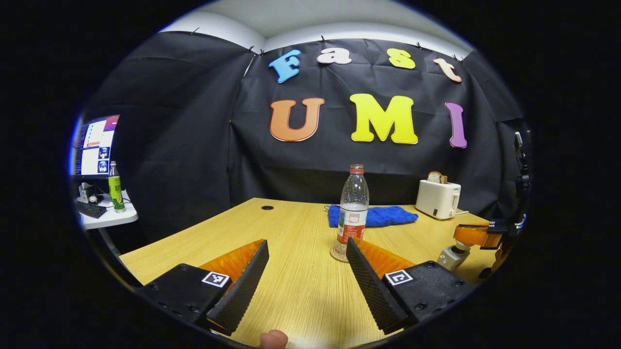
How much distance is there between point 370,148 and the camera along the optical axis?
617 millimetres

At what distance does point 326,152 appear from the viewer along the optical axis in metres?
0.661

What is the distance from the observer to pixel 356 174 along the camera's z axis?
272mm

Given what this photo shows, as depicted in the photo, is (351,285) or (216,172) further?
(216,172)

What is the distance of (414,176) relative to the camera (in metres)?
0.574

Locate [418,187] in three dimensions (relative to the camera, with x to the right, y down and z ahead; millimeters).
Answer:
(504, 60, 581)

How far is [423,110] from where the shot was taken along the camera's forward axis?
531mm

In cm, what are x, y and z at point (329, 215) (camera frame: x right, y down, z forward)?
(6.4, 14.7, 49.0)

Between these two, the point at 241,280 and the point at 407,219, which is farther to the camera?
the point at 407,219

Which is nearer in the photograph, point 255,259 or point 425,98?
point 255,259

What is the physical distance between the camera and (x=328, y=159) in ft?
2.157

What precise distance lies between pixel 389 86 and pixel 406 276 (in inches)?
34.11

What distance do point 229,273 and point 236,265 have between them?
1.1cm

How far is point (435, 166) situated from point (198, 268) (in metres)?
0.827

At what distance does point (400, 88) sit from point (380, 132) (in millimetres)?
335

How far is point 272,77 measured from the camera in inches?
29.92

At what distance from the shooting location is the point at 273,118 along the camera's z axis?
73.0cm

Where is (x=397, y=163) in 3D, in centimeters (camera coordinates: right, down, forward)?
(38.0, -6.4, 58.9)

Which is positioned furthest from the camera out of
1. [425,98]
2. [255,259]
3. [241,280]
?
[425,98]

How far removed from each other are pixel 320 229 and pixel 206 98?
0.875 meters

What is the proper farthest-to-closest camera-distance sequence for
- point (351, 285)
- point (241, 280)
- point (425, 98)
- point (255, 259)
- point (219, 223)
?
point (425, 98)
point (219, 223)
point (351, 285)
point (255, 259)
point (241, 280)

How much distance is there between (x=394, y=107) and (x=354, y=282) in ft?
2.493

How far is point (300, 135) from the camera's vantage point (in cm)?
69.4
